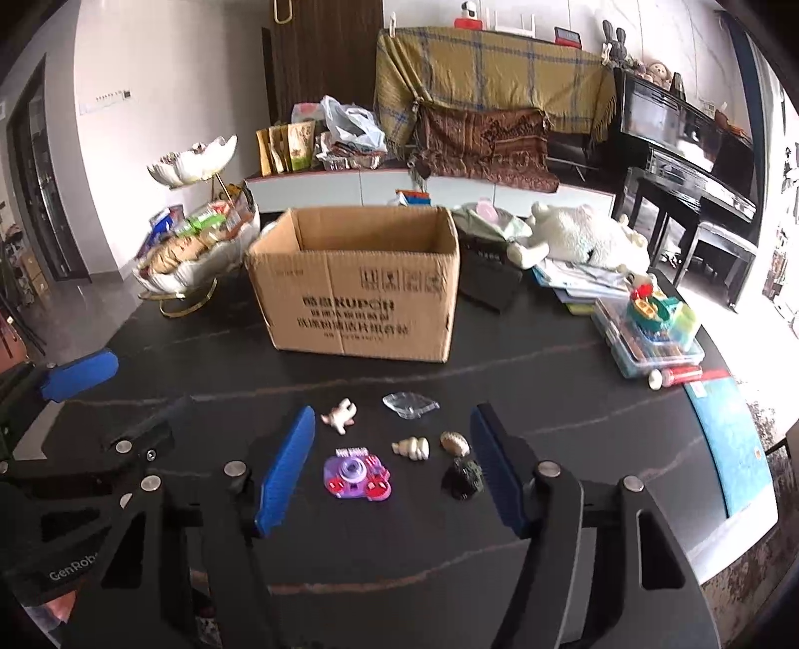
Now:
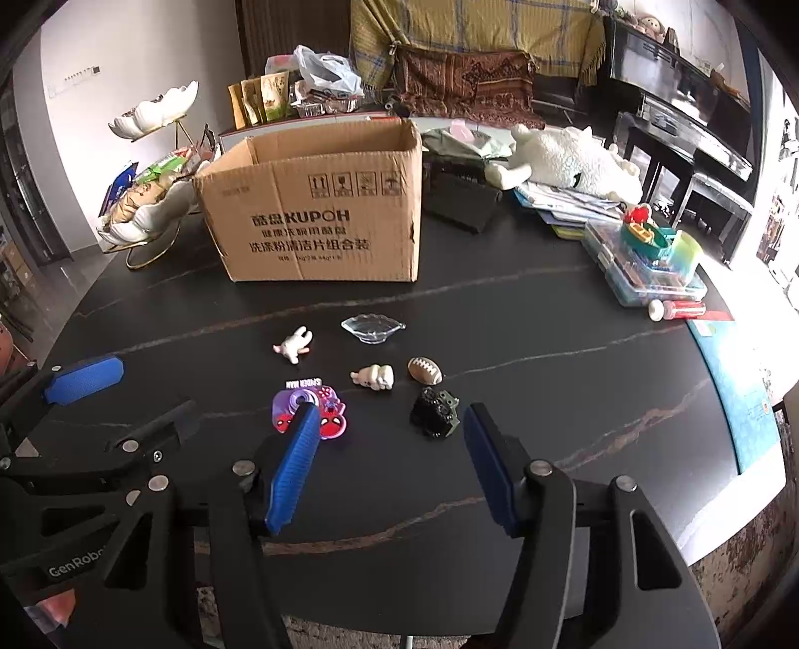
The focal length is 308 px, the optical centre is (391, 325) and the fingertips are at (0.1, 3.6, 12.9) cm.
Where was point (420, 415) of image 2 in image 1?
[450, 480]
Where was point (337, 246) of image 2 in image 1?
[379, 329]
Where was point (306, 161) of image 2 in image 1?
[359, 256]
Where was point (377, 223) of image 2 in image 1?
[418, 314]
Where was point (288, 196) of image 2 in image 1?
[339, 284]
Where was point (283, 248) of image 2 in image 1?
[329, 326]
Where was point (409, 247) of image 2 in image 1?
[443, 334]
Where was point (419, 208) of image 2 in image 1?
[454, 301]
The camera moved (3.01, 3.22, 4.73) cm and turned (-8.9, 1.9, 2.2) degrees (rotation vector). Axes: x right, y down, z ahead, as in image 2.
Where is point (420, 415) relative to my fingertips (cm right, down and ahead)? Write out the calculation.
In image 1: (450, 480)
Lens distortion: too large to triangulate
Depth ≈ 23.0 cm
Right of the camera ≈ 2.3 cm
Down from the camera ≈ 7.0 cm
From the fingertips = (right, down, depth) − fingertips = (2.3, 7.0, 23.0) − (0.1, 3.6, 12.9) = (2.2, 3.4, 10.1) cm
Between the fingers? no
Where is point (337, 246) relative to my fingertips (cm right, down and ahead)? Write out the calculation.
In image 1: (379, 329)
Lens distortion: too large to triangulate
Depth ≈ 30.7 cm
Right of the camera ≈ -5.6 cm
Down from the camera ≈ -8.1 cm
From the fingertips = (right, down, depth) − fingertips = (-5.6, -8.1, 30.7) − (0.1, 3.6, 12.9) = (-5.7, -11.7, 17.8) cm
Between the fingers? no
